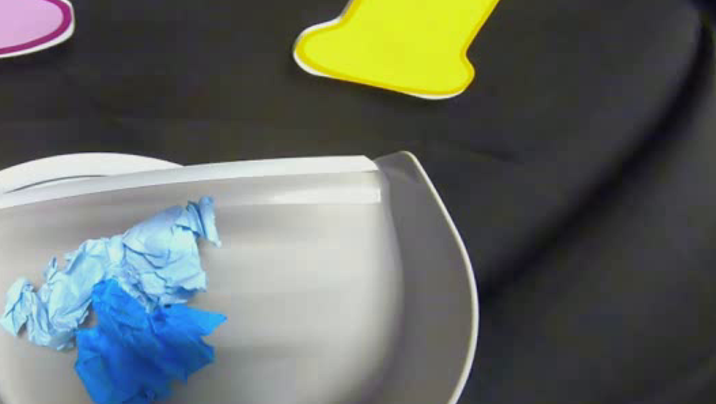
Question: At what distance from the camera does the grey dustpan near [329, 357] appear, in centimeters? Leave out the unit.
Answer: 15

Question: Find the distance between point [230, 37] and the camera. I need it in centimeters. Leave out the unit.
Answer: 25

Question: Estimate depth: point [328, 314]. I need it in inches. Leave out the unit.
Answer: 6

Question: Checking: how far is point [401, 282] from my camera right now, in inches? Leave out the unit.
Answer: 7

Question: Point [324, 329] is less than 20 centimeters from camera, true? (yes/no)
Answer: Yes

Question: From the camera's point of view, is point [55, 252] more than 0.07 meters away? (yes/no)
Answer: Yes

